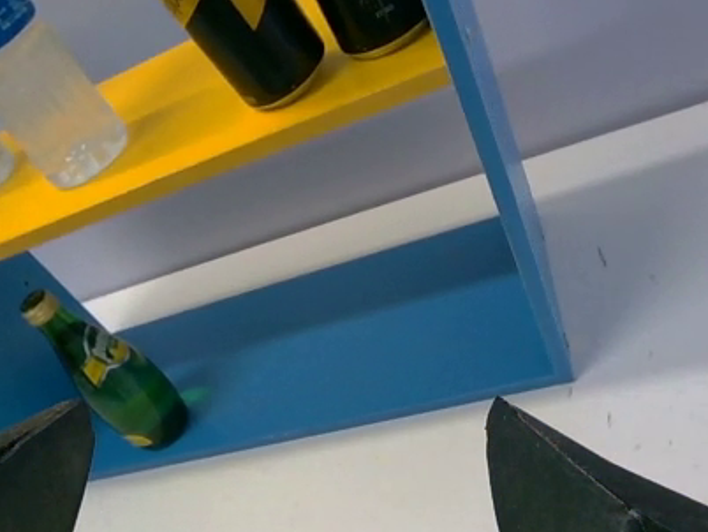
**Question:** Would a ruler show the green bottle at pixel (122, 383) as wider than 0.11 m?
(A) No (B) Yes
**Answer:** A

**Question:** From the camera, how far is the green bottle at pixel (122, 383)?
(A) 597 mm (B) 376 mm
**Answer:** A

